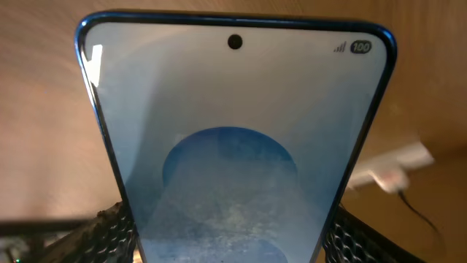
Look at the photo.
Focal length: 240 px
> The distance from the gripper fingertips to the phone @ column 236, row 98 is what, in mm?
About 55mm.
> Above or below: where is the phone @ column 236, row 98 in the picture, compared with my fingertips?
Above.
